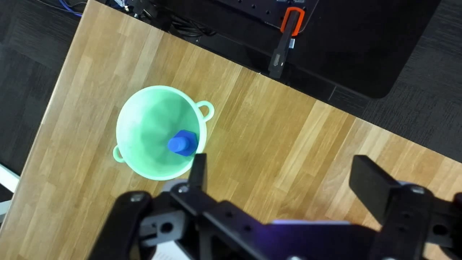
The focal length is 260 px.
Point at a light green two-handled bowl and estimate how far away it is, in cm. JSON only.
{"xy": [161, 112], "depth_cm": 48.9}
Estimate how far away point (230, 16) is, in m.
0.460
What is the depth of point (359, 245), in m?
0.086
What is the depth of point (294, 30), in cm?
42.7
